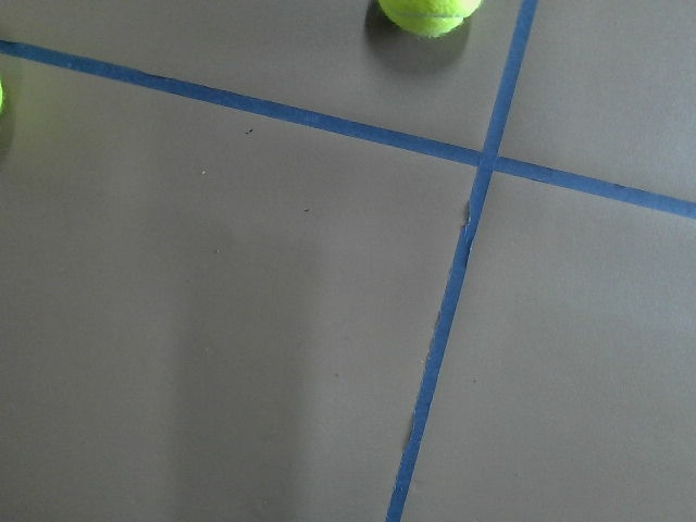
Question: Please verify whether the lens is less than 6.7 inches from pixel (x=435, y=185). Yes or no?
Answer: No.

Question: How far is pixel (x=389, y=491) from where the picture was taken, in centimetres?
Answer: 35.2 centimetres.

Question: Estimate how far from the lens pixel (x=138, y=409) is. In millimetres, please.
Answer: 353 millimetres.

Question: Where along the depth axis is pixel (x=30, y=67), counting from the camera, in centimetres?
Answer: 33.9 centimetres.

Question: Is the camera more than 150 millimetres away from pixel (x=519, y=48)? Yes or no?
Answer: Yes.

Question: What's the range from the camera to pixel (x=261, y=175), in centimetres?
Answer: 33.9 centimetres.

